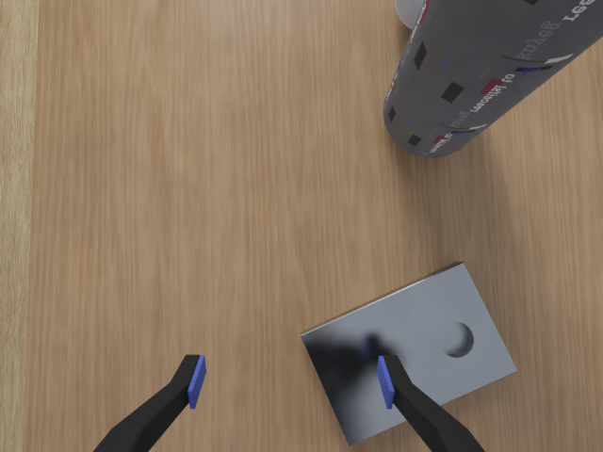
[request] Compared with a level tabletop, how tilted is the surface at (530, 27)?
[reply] 90°
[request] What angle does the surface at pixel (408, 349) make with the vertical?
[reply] 90°
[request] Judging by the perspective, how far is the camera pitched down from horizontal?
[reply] 84°
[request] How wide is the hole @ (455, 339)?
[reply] 18 millimeters
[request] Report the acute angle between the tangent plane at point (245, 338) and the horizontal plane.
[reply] 0°
